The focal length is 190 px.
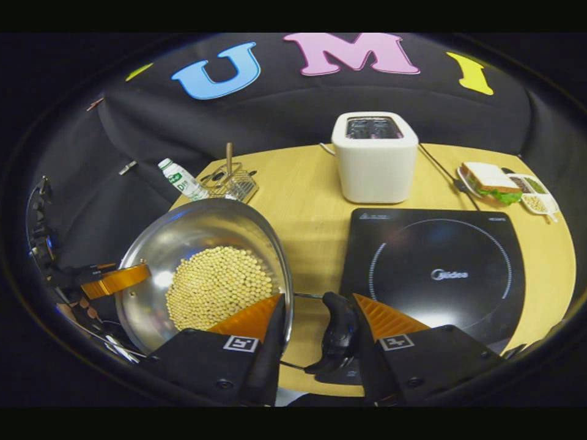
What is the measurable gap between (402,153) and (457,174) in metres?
0.254

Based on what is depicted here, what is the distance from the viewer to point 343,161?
0.831 feet

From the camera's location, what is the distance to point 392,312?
0.090 meters

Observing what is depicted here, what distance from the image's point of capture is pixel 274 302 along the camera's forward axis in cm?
12.3

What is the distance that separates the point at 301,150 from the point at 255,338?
1.867ft

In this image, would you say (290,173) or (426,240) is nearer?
(426,240)

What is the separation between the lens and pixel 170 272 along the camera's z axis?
0.225 metres

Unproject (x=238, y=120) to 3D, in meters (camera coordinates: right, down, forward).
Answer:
(-0.253, -0.489, 0.648)

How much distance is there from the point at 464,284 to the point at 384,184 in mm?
211

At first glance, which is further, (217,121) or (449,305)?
(217,121)

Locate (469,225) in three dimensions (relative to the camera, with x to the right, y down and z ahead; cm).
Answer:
(26.9, 0.1, 18.1)

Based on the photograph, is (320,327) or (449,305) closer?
(449,305)

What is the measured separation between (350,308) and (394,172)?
0.735 feet

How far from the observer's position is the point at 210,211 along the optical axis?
0.212 m

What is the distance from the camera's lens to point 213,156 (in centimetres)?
78.3

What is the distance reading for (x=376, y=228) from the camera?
0.786 ft

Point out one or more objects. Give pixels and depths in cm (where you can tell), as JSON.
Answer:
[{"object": "plate", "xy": [463, 178], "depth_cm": 25.5}, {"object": "wooden table", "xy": [315, 201], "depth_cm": 37.8}, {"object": "small tray", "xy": [535, 198]}, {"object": "pot", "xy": [192, 238], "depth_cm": 23.4}, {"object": "white toaster", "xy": [375, 159], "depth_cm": 22.3}, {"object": "black induction cooktop", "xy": [437, 269], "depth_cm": 16.8}]

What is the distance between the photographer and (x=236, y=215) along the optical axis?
0.200 metres
